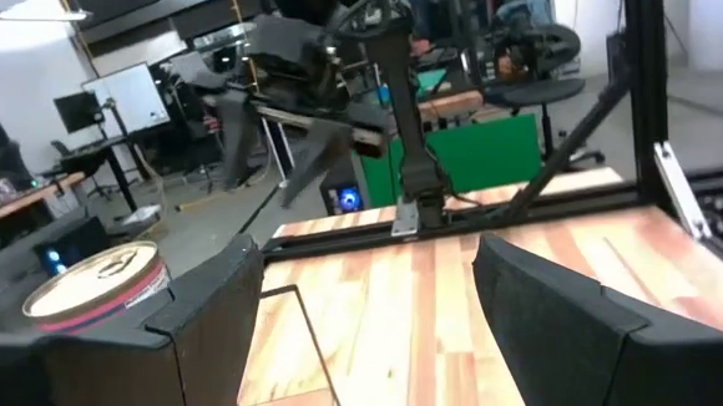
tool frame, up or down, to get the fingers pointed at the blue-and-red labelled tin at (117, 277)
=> It's down.
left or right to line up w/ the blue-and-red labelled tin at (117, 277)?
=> Looks like left.
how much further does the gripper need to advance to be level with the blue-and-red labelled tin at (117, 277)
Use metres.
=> 0.131 m from the fingertips.
